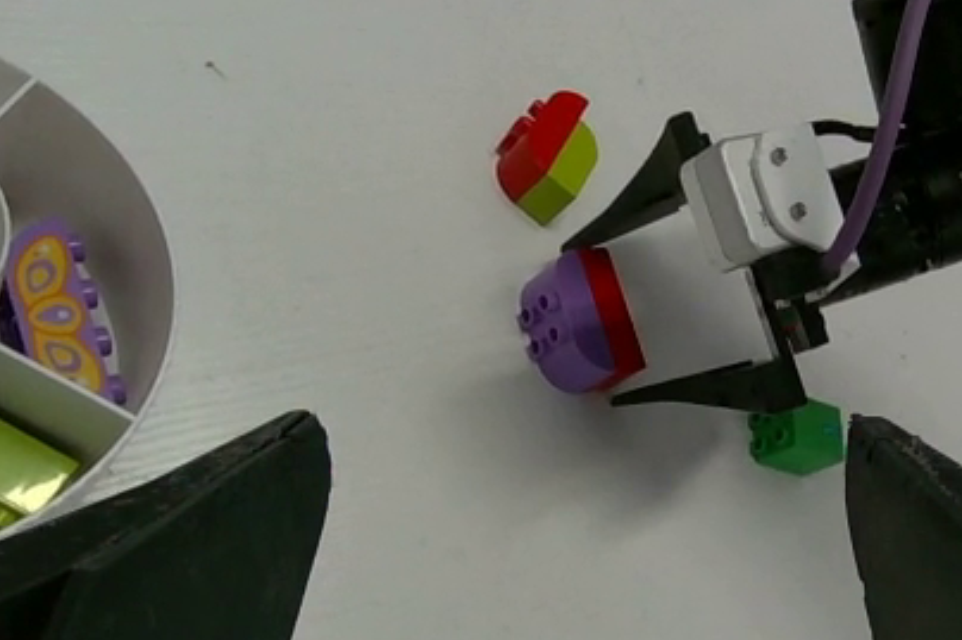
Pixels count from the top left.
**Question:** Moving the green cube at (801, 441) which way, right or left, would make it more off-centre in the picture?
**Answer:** Right

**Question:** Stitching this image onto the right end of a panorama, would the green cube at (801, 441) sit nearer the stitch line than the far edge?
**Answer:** No

